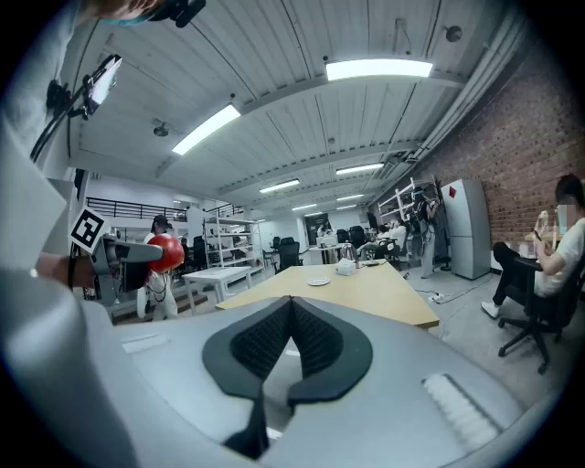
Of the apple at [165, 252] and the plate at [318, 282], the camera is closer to the apple.
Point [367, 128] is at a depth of 205 cm.
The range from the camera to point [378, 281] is 68 cm.
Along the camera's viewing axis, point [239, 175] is 340 cm out.
